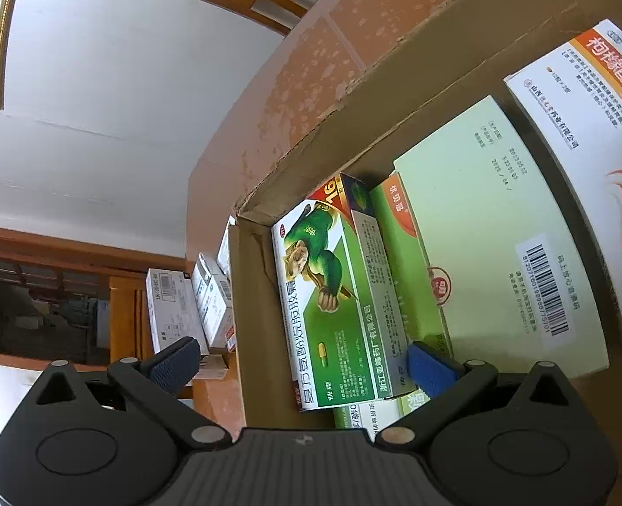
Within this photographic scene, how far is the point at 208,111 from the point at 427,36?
4.062 ft

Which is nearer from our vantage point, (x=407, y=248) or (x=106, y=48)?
(x=407, y=248)

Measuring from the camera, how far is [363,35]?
0.299 m

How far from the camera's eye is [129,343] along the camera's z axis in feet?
2.082

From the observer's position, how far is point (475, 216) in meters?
0.129

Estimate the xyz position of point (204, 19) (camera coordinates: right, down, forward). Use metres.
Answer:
(-0.338, -0.763, 0.796)

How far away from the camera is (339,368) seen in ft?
0.503

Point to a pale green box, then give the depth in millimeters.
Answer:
(501,238), 118 millimeters

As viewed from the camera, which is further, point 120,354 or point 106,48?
point 106,48

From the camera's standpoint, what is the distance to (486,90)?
13.0 centimetres

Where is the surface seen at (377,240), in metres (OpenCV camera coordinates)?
(0.036, -0.007, 0.170)

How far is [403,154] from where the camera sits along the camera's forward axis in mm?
165

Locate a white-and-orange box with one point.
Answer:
(595, 143)

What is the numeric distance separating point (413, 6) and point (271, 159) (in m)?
0.258

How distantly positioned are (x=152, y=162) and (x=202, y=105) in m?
0.409

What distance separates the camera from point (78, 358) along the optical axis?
264.6 cm

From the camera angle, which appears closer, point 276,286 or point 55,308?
point 276,286

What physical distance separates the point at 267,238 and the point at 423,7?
27.5cm

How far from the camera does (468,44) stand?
109 mm
